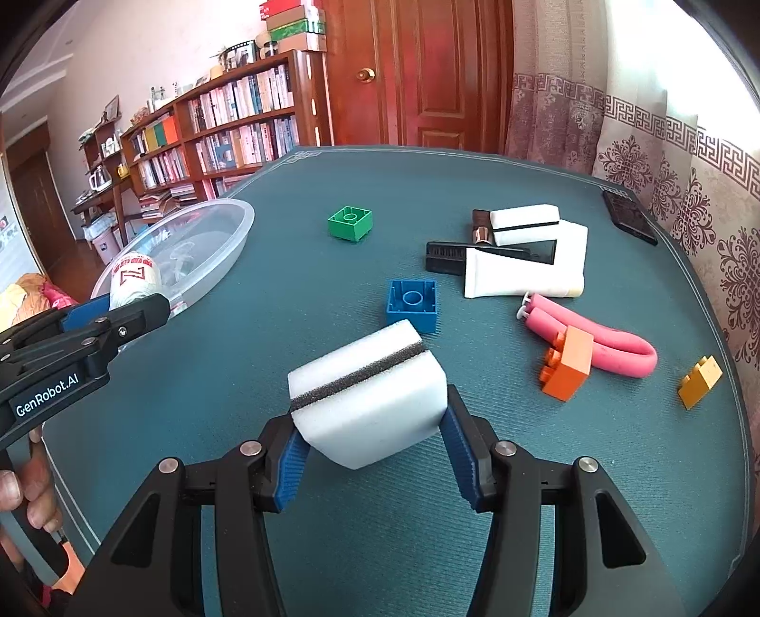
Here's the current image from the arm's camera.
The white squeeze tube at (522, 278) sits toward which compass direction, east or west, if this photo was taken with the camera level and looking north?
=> east
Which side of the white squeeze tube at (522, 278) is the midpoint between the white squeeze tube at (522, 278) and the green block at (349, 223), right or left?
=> left
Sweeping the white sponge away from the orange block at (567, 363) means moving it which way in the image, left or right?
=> left
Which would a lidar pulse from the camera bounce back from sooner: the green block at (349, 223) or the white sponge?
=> the white sponge
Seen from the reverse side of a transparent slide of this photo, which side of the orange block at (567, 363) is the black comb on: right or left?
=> right
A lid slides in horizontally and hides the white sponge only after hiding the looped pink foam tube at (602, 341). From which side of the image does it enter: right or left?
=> right
